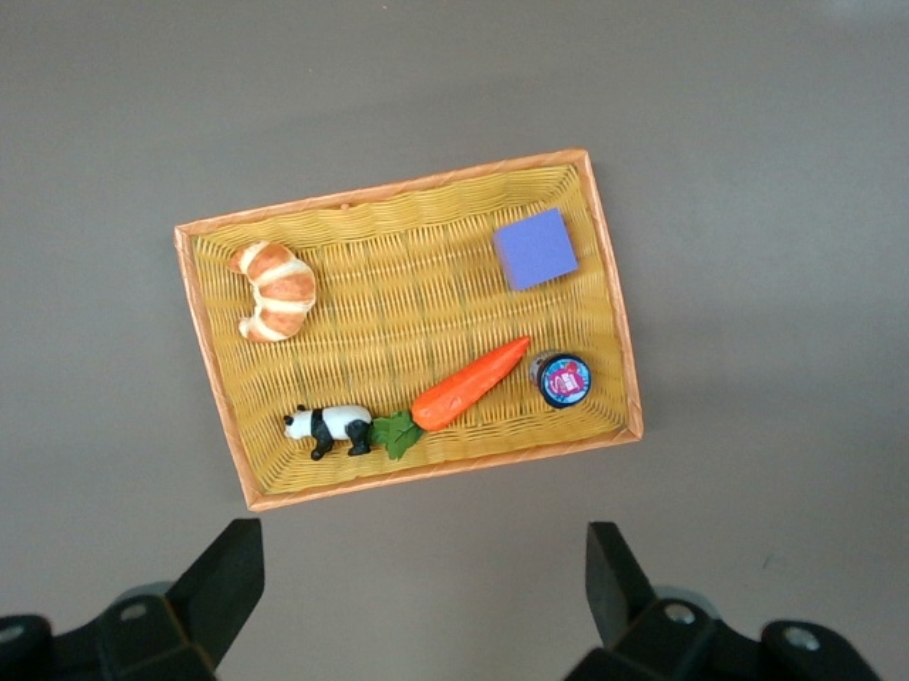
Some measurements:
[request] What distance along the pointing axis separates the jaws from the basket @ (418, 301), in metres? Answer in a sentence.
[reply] The fingertips would draw even with the basket @ (418, 301) after a forward move of 0.423 m.
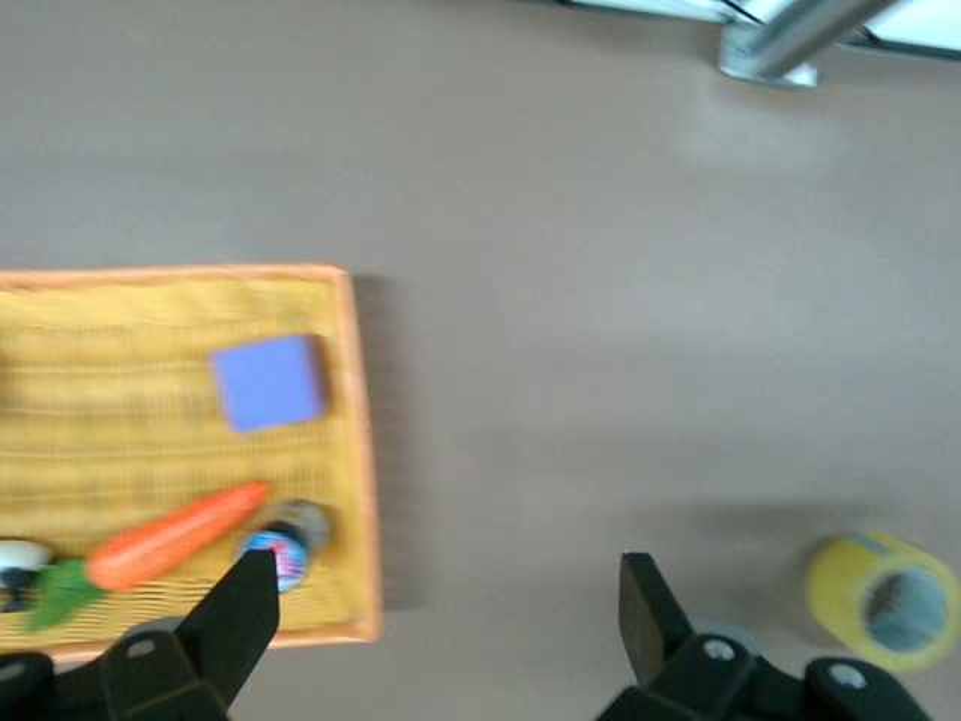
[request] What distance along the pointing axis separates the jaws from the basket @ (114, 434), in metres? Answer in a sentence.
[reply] The fingertips would draw even with the basket @ (114, 434) after a forward move of 0.304 m.
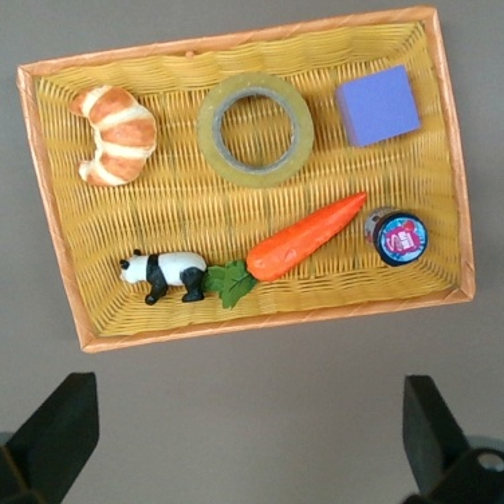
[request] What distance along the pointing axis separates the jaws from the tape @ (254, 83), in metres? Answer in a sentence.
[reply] The fingertips would draw even with the tape @ (254, 83) after a forward move of 0.342 m.
